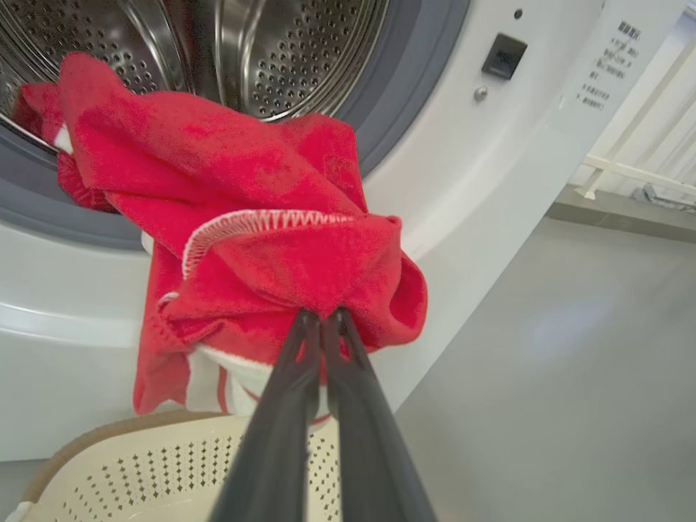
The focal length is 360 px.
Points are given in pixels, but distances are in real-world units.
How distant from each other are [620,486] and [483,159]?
0.625m

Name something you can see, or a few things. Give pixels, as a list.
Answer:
- steel drum (275, 50)

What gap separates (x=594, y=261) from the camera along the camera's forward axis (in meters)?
1.150

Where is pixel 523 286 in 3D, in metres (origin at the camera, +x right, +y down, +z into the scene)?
(0.451, 0.068, 0.938)

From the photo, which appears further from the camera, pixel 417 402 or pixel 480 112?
pixel 417 402

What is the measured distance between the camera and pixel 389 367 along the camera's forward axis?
1.238 ft

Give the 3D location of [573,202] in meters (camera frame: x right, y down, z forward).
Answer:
(0.798, -0.206, 1.280)

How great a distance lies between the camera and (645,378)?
78.5cm

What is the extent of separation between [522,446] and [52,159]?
68.4 centimetres

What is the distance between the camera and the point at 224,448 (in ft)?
1.186

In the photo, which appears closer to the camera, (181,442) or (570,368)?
(181,442)

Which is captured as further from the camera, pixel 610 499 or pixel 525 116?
pixel 610 499

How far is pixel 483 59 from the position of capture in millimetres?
200

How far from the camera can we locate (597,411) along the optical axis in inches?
26.45

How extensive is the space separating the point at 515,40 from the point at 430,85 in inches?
2.10

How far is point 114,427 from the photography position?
302 millimetres

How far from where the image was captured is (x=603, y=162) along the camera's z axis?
52.06 inches

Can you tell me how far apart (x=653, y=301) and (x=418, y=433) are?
977 millimetres
